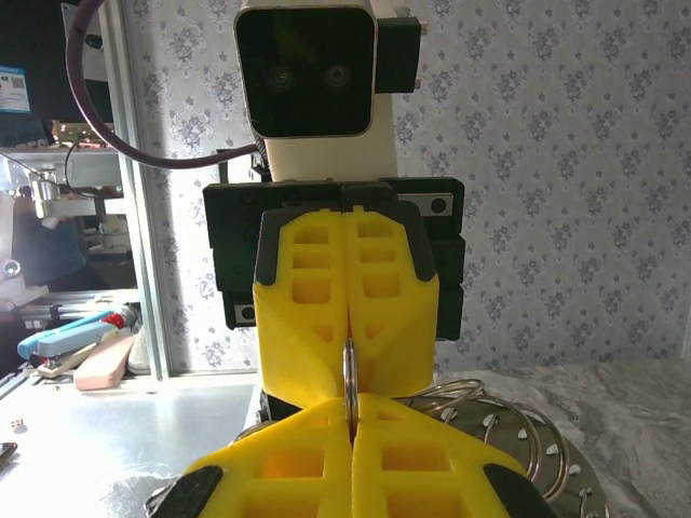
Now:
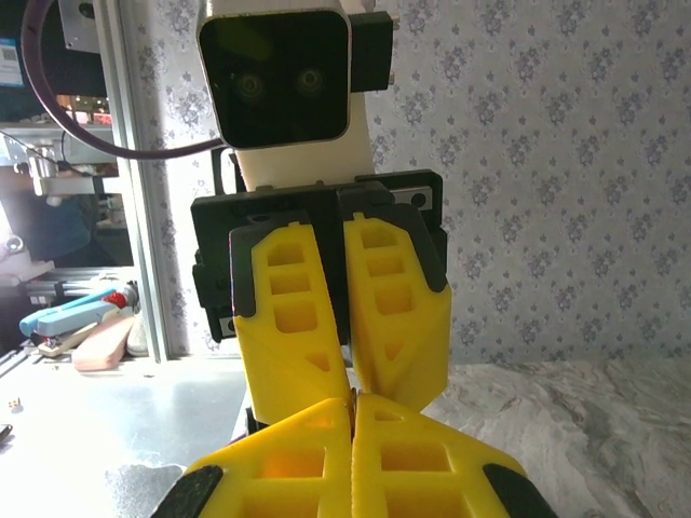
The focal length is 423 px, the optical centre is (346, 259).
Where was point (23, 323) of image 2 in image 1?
[21, 345]
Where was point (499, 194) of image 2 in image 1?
[487, 207]
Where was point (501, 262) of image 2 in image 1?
[492, 272]
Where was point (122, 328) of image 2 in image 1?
[123, 347]
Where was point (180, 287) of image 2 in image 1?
[182, 304]
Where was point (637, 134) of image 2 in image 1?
[613, 148]
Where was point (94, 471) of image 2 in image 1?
[103, 484]
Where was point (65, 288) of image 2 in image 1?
[60, 312]
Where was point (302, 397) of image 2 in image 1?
moved
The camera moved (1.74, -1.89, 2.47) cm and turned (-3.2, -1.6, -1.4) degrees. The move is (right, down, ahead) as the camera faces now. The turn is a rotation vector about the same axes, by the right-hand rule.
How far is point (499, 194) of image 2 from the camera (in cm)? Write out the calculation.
Match in image 1: (487, 207)
Lens distortion: small
With the camera's turn undone = (487, 207) rotated by (3.2, 1.6, 1.4) degrees = (503, 186)
Disparity in y = 186 - 194 = -8 px, too small to triangulate
Depth ~ 70.0 cm
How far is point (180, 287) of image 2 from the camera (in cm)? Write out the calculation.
Match in image 1: (182, 304)
Lens distortion: small
With the camera's turn undone = (182, 304) rotated by (3.2, 1.6, 1.4) degrees = (195, 276)
Disparity in x = 195 - 180 = 15 px
Pixels from centre = 195 - 346 = -151 px
Depth = (focal length * move right - pixels from centre * move ahead) / disparity = (423 * 1.74 - (-151) * 2.47) / 15 = (736.02 - (-372.97)) / 15 = 1108.99 / 15 = 73.9 cm
